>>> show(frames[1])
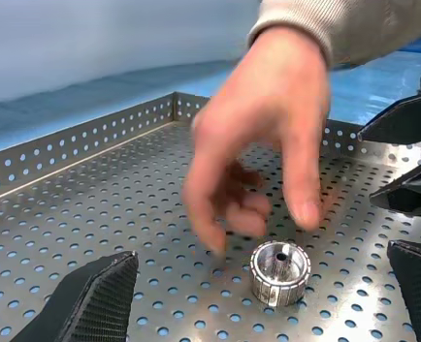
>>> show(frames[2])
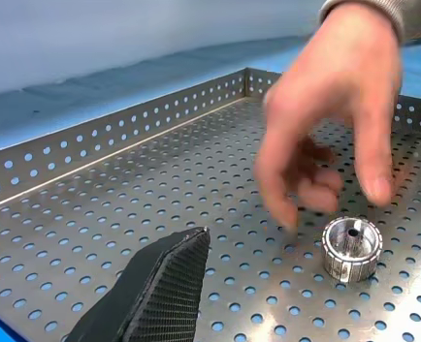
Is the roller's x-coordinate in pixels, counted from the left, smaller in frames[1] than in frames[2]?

Yes.

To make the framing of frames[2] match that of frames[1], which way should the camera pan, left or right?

Right.

